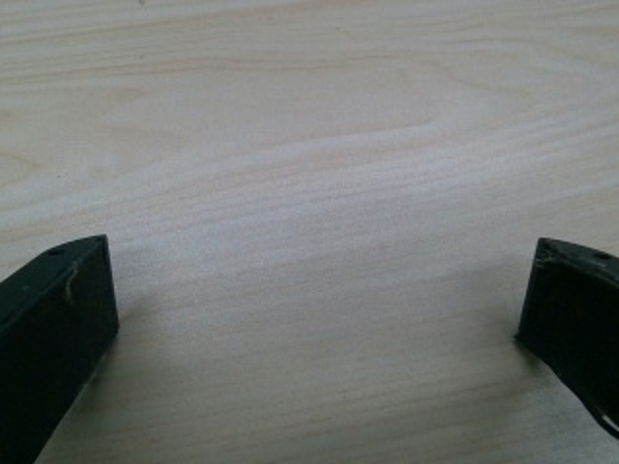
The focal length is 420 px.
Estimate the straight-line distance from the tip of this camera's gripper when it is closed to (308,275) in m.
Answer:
0.007

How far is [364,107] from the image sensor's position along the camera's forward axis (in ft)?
0.48

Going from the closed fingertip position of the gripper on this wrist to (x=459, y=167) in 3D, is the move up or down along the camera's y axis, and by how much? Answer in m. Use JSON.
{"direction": "up", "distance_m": 0.028}

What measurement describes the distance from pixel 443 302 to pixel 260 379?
5.4 centimetres

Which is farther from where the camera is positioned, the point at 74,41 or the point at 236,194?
the point at 74,41

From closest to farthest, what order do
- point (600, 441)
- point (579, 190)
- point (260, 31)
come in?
1. point (600, 441)
2. point (579, 190)
3. point (260, 31)

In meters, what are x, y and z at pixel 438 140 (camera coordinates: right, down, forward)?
(0.042, -0.030, 0.142)

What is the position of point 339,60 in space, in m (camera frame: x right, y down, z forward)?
(0.011, -0.064, 0.159)

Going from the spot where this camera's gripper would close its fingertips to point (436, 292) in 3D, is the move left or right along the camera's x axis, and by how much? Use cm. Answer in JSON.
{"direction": "right", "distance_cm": 3.3}

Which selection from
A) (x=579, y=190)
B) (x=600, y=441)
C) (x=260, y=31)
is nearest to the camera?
(x=600, y=441)

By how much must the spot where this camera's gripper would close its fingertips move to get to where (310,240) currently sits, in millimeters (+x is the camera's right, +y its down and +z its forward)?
(-2, -5, 10)

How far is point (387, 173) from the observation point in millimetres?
135

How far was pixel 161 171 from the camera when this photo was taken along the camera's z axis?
13.0 cm

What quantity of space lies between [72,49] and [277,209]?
0.10 meters

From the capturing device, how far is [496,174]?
5.43 inches

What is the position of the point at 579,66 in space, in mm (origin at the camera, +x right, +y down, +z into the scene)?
(102, -63, 165)

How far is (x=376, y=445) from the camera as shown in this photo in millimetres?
102

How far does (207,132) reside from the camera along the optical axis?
138 mm

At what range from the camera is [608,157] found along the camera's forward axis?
0.478ft

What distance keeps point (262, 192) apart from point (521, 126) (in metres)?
0.09

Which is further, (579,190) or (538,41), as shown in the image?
(538,41)

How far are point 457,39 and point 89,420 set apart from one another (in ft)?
0.59

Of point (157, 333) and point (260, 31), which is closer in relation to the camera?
point (157, 333)

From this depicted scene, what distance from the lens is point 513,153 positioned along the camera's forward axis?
14.2 centimetres

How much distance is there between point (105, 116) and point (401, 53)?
111 millimetres

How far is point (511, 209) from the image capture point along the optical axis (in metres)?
0.13

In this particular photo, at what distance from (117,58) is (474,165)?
132 mm
